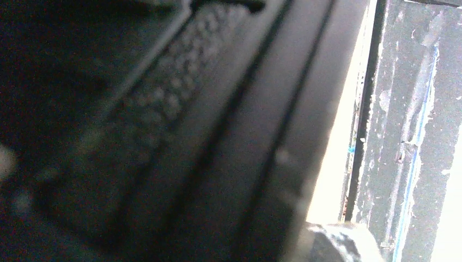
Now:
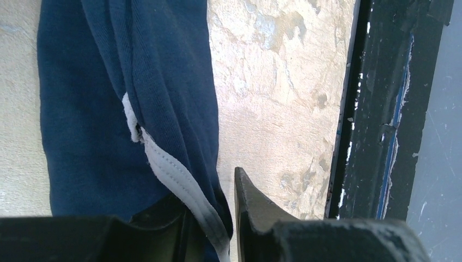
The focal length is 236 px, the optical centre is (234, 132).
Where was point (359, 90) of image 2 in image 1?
[371, 112]
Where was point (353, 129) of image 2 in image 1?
[365, 149]
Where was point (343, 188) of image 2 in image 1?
[356, 205]
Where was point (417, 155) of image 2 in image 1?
[448, 172]
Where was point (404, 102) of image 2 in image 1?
[428, 119]
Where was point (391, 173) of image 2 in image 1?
[413, 191]
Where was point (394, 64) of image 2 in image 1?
[414, 81]
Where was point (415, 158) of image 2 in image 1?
[447, 175]
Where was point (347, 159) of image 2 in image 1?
[359, 178]
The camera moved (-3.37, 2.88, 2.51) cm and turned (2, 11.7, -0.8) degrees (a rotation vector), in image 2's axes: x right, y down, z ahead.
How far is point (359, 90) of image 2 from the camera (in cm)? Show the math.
Same point in image 1: (371, 112)
Lens distortion: small
Corrected for the turn = (371, 112) rotated by (-2, -11.7, 0.8) degrees = (313, 123)
Parallax in x = 313 - 359 = -46 px
Pixels from centre = 313 - 234 = 79 px
Depth = (focal length · move right - pixels from centre · move ahead) / parallax = (236 · (-3.37) - 79 · 2.51) / (-46) = (-795.32 - 198.29) / (-46) = -993.61 / (-46) = 21.6 cm
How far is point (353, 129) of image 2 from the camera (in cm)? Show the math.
Same point in image 1: (365, 149)
Lens distortion: small
Corrected for the turn = (365, 149) rotated by (-2, -11.7, 0.8) degrees = (308, 157)
Parallax in x = 308 - 353 = -45 px
Pixels from centre = 308 - 234 = 74 px
Depth = (focal length · move right - pixels from centre · move ahead) / parallax = (236 · (-3.37) - 74 · 2.51) / (-45) = (-795.32 - 185.74) / (-45) = -981.06 / (-45) = 21.8 cm
